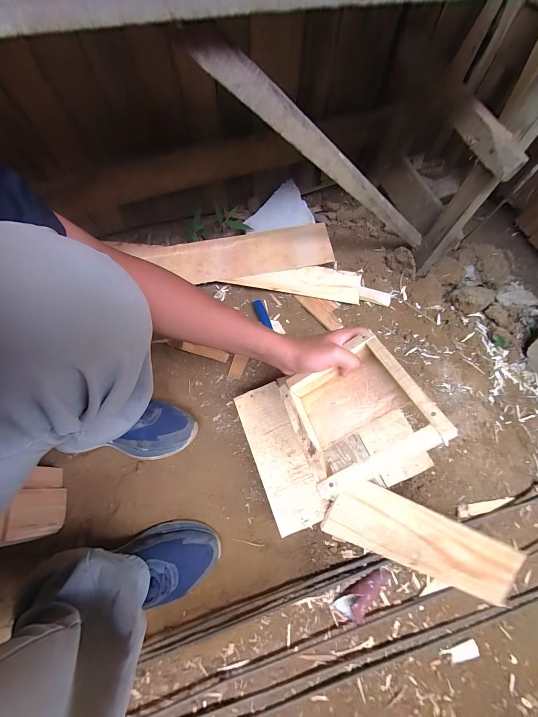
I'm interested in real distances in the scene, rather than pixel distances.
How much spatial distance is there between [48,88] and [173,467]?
804 mm

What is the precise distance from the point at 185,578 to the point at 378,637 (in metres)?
0.367

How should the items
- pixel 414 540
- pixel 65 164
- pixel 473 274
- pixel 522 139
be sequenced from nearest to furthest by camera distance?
pixel 414 540 < pixel 522 139 < pixel 65 164 < pixel 473 274

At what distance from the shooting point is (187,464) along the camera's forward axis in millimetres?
512

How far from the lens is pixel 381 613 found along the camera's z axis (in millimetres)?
489

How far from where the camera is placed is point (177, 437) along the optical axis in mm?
502

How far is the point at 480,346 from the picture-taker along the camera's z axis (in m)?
0.661

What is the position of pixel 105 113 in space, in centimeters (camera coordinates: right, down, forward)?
(-37.5, -56.2, 61.1)

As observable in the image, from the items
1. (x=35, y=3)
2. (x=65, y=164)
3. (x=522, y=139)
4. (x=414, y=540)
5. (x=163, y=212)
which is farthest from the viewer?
(x=163, y=212)

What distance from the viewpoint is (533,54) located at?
57.4 centimetres

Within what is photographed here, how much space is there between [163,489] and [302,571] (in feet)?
0.974

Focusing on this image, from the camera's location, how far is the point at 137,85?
55.6cm

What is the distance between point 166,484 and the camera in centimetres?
50.0

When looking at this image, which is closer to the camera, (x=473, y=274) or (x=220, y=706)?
(x=220, y=706)

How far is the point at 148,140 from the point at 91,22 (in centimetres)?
54.7

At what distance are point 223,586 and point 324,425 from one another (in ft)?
1.243

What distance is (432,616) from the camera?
0.494 metres

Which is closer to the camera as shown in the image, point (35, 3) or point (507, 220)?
point (35, 3)

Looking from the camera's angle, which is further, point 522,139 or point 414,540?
point 522,139

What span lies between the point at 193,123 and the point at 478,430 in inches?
35.38

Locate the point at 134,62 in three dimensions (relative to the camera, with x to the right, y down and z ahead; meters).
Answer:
(-0.261, -0.572, 0.515)

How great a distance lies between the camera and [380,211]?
22.14 inches

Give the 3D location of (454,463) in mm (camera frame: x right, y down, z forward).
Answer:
(359, 203, 517)
